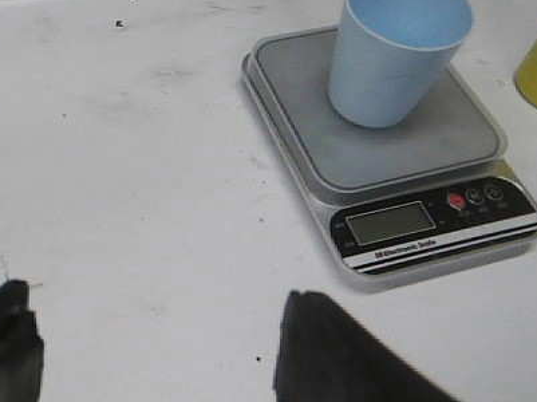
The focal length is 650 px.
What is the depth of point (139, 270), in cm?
41.2
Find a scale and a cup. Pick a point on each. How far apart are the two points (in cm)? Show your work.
Scale: pixel (414, 200), depth ≈ 42.9 cm
Cup: pixel (405, 26), depth ≈ 43.1 cm
Offset in the image plane ≈ 11.4 cm
Depth offset = 43.1 − 42.9 = 0.2 cm
Total distance = √(offset in the image plane² + depth offset²) = √(11.4² + 0.2²) = 11.4 cm
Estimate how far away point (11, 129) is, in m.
0.473
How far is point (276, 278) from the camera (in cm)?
41.4
